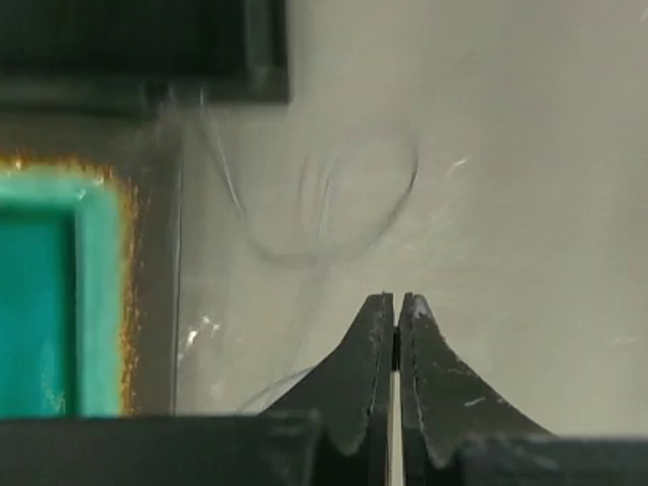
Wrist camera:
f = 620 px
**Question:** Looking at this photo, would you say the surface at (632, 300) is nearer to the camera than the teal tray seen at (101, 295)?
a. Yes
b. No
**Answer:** b.

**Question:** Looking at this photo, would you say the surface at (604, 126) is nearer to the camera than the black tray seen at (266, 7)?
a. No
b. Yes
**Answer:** a.

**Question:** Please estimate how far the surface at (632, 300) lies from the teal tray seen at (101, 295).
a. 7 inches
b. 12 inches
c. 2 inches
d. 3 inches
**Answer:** b.

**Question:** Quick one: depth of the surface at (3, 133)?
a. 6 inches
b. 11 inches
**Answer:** b.

